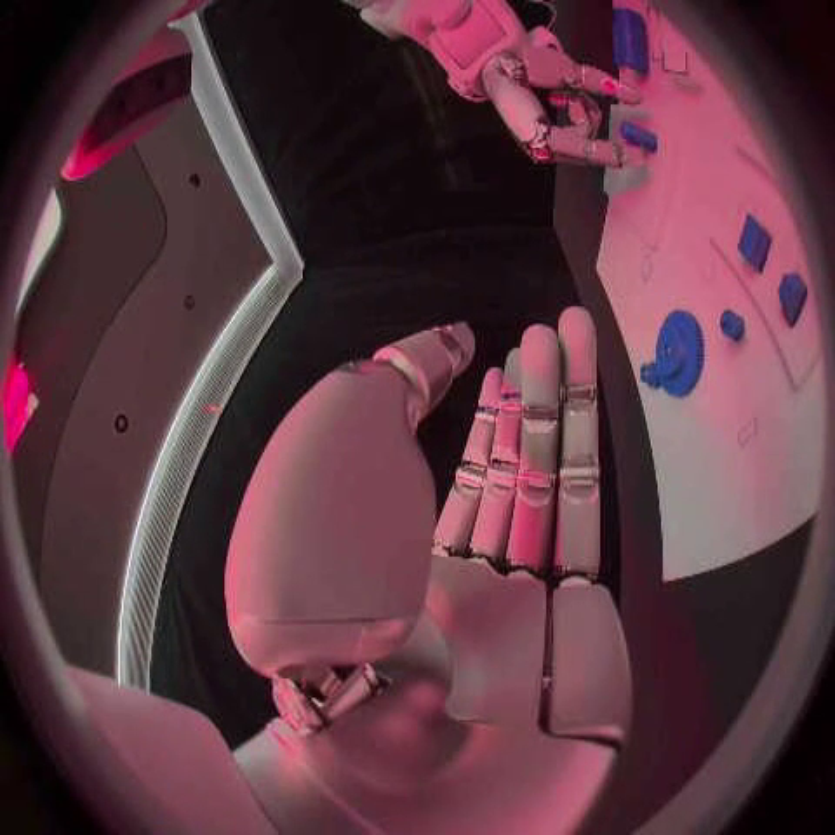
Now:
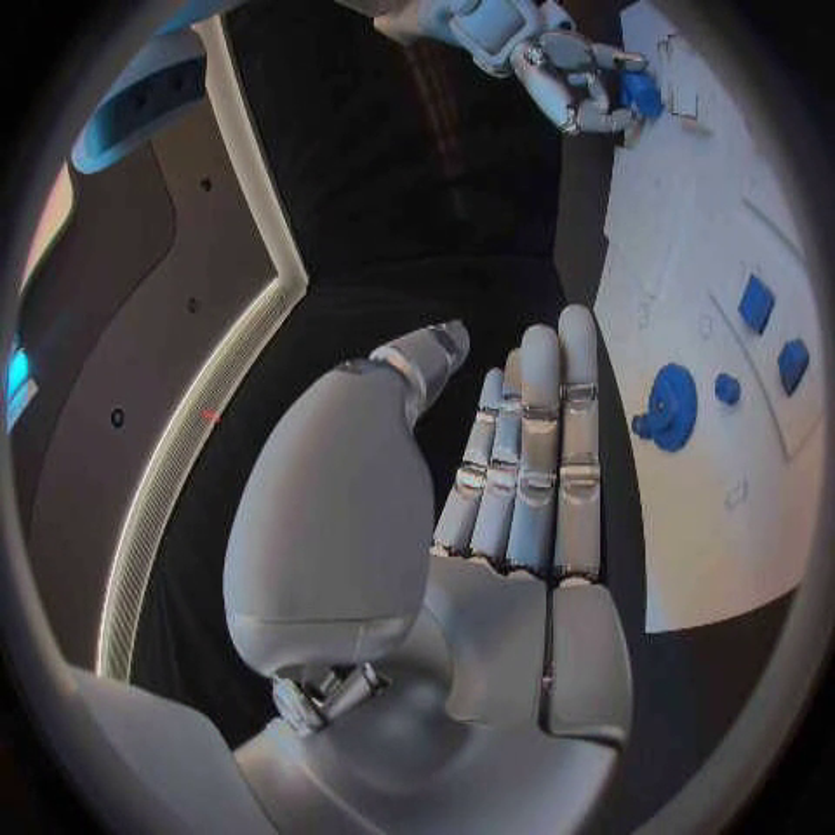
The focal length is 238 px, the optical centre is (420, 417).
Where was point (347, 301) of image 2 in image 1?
[344, 282]
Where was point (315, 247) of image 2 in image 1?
[310, 232]
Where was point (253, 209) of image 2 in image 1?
[244, 200]
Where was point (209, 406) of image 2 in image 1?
[213, 399]
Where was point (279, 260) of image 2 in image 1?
[273, 247]
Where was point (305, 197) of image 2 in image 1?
[296, 182]
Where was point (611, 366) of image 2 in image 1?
[616, 321]
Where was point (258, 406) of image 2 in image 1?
[261, 395]
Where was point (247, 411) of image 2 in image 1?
[250, 402]
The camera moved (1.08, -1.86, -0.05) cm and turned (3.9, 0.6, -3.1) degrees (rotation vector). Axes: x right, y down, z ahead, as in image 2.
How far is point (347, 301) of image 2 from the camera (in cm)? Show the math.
Match in image 1: (344, 282)
Lens distortion: too large to triangulate
Depth ≈ 124.8 cm
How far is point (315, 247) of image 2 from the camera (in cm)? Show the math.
Match in image 1: (310, 232)
Lens distortion: too large to triangulate
Depth ≈ 138.2 cm
